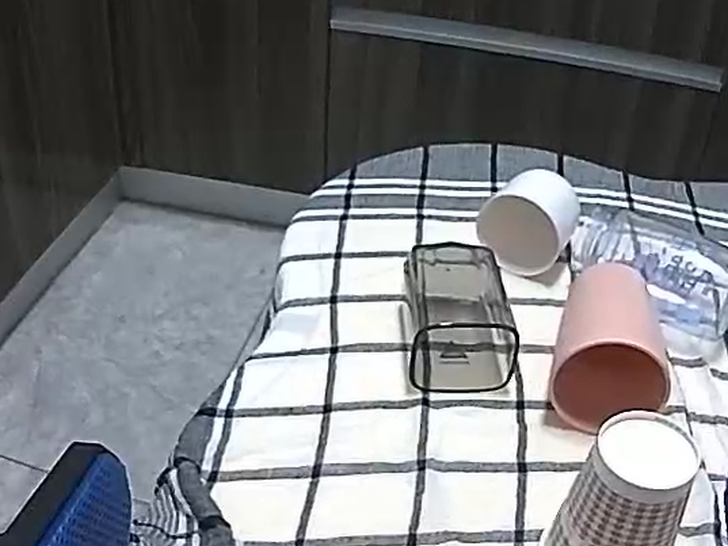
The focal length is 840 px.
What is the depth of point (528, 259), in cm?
63.4
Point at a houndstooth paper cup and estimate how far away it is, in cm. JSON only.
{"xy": [613, 534], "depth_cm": 37.8}
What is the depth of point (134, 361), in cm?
121.1
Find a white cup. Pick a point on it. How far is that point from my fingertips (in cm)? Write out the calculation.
Where the fingertips would meet: pixel (425, 445), depth ≈ 13.1 cm
White cup: pixel (530, 216), depth ≈ 61.7 cm
Forward = object depth − fingertip depth = 61.7 − 13.1 = 48.6 cm
Right of the fingertips ≈ 7.7 cm
Down from the fingertips ≈ -4.4 cm
Straight-line distance = √(forward² + right² + down²) = √(48.6² + 7.7² + (-4.4)²) = 49.4 cm
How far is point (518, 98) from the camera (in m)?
1.253
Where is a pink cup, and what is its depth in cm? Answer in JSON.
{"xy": [606, 369], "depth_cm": 51.0}
